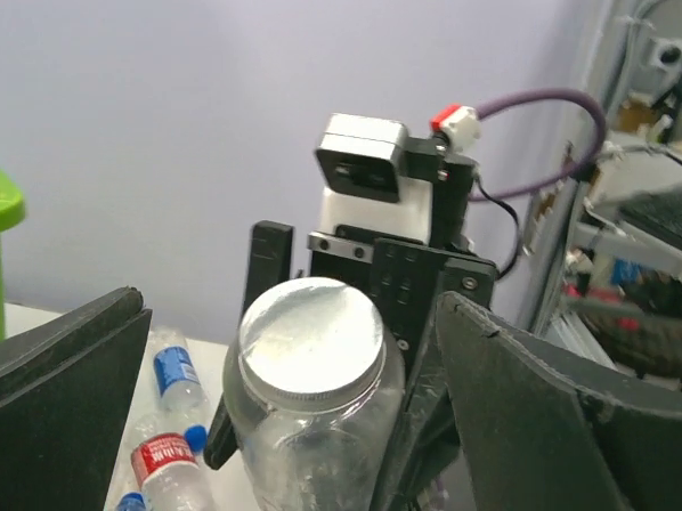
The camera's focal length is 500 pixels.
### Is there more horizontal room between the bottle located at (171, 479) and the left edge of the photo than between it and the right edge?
No

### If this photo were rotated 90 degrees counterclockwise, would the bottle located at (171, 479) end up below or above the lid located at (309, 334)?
Below

